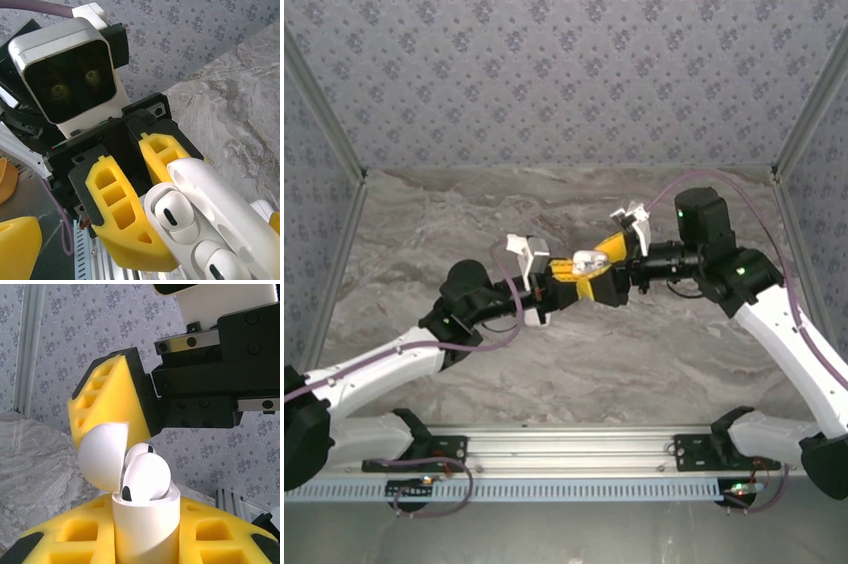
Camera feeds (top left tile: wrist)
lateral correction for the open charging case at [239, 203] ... Right.
